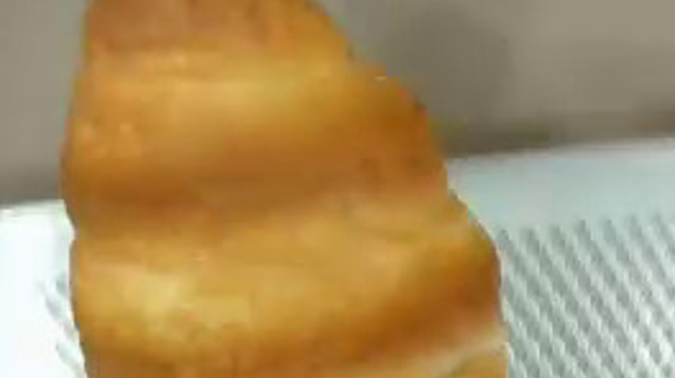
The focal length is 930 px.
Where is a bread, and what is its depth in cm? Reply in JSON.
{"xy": [285, 274], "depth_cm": 9.4}
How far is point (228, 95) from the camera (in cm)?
9.5
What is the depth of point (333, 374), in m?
0.095
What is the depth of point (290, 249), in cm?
9.5
